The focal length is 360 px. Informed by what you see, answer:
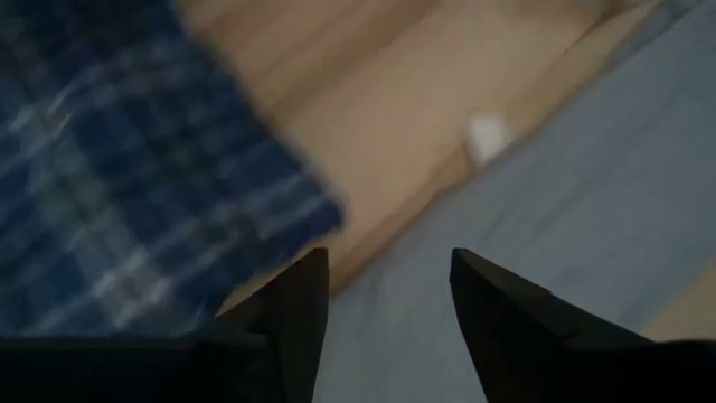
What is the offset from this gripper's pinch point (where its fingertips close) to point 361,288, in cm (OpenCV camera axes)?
(-0.9, 4.7, 17.8)

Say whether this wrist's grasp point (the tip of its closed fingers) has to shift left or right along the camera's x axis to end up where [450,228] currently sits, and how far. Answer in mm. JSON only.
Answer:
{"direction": "right", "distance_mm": 64}

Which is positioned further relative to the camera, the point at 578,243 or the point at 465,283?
the point at 578,243

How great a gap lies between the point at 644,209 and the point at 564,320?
33.5cm

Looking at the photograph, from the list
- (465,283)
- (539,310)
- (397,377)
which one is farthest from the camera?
(397,377)

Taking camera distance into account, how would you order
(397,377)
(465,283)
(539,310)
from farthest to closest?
(397,377) → (465,283) → (539,310)

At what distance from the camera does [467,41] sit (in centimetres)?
32.8

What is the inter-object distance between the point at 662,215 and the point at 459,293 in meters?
0.329

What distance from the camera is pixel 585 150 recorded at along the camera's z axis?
32.2 cm

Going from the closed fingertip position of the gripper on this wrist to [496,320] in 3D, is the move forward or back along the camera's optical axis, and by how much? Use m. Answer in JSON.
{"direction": "back", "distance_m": 0.033}

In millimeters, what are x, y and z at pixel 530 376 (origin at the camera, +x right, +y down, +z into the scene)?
(31, 31, 65)

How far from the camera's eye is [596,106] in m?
0.328

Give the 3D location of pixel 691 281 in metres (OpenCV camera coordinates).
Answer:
(0.288, 0.066, 0.312)

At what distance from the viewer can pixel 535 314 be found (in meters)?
0.066

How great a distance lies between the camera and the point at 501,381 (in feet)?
0.249

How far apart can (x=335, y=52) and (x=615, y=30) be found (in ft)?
0.886

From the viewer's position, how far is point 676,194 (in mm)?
323

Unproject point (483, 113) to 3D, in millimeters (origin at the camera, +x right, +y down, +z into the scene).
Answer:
(108, -81, 319)

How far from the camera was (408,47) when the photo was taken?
32.2 centimetres

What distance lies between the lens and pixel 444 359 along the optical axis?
28.5cm

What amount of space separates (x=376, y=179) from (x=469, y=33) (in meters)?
0.164

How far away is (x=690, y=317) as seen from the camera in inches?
12.09

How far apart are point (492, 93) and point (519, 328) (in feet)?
0.972

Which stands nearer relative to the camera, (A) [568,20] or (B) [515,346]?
(B) [515,346]

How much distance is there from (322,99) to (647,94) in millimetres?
301

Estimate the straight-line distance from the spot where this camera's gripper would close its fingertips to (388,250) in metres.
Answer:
0.187

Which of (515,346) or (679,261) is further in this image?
(679,261)
